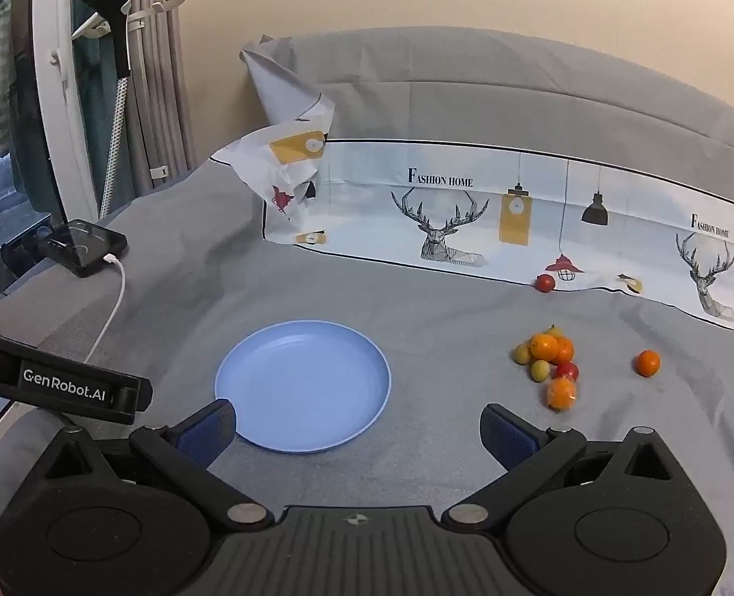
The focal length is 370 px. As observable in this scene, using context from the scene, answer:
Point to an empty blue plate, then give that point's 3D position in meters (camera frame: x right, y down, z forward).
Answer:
(304, 384), at (-0.071, 0.098, 0.416)

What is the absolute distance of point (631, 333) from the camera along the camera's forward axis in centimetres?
48.2

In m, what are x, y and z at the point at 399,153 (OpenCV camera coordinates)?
(0.064, -0.282, 0.694)

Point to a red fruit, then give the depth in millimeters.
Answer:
(544, 283), 568 millimeters

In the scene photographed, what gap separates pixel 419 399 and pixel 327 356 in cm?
12.5

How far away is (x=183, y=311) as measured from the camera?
467 millimetres

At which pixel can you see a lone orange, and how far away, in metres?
(647, 362), 0.410 metres

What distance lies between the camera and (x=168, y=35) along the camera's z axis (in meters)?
0.769

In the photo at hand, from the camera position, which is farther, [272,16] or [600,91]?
[272,16]

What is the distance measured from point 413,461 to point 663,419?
13.13 inches

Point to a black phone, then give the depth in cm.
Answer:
[83,245], 36.1 cm

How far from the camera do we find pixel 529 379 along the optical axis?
0.429 m

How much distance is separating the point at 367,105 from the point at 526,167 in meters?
0.328

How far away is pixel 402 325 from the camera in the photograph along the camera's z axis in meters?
0.517

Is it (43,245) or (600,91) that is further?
(600,91)

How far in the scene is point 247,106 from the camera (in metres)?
0.918

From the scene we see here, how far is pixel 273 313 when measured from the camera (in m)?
0.530

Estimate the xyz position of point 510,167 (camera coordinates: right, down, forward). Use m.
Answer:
(0.271, -0.249, 0.648)

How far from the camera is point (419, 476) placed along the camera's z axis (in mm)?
327

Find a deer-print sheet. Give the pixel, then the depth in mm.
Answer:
(463, 215), 714 mm

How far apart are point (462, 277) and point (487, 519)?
1.898ft

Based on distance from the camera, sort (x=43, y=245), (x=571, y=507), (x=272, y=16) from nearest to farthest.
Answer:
(x=571, y=507) < (x=43, y=245) < (x=272, y=16)
